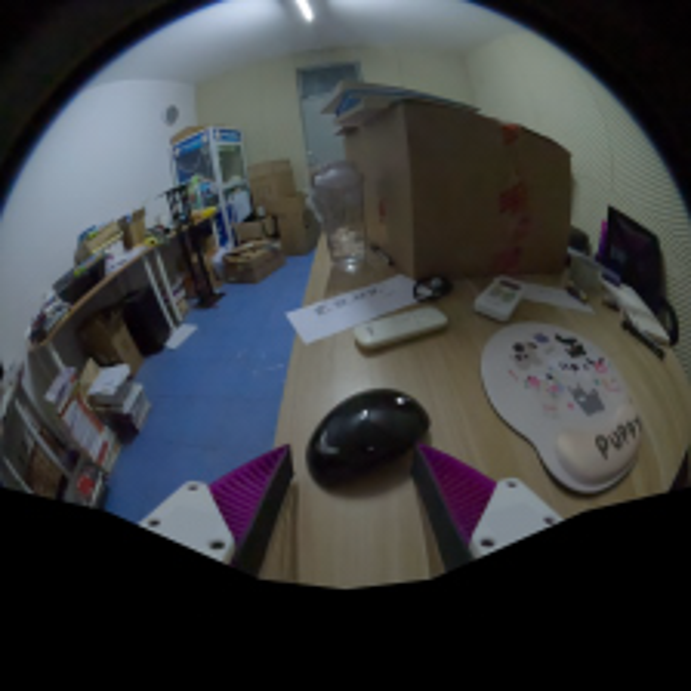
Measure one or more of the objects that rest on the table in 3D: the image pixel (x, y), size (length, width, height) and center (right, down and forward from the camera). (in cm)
- black computer mouse: [374, 427], [10.1, 5.6, 3.3], [1.6, 7.1, 20.5] cm

